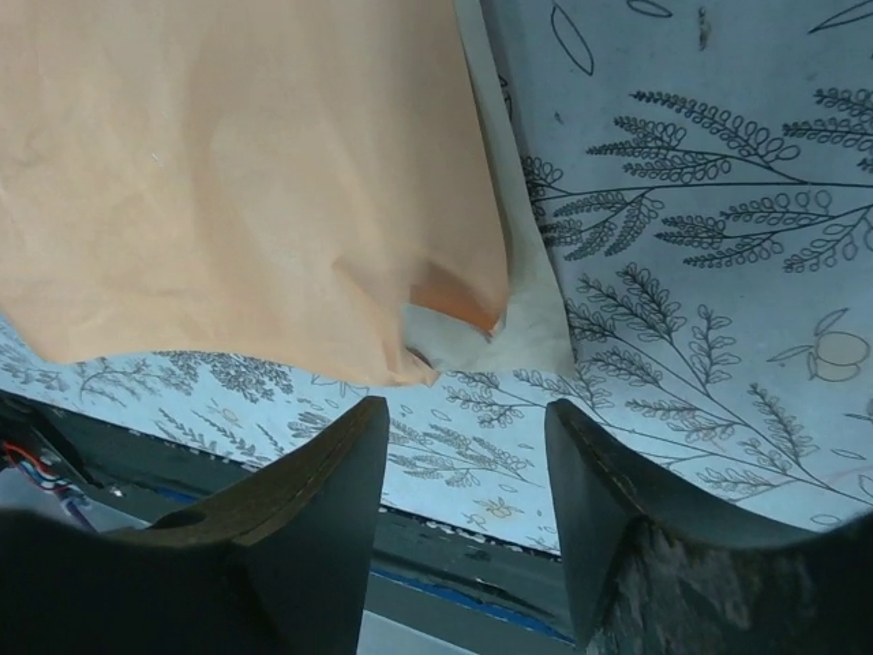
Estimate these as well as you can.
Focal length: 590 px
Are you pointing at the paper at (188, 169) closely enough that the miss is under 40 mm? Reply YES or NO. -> NO
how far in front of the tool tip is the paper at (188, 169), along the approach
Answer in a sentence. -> The axial distance from the jaws to the paper at (188, 169) is 2.4 in.
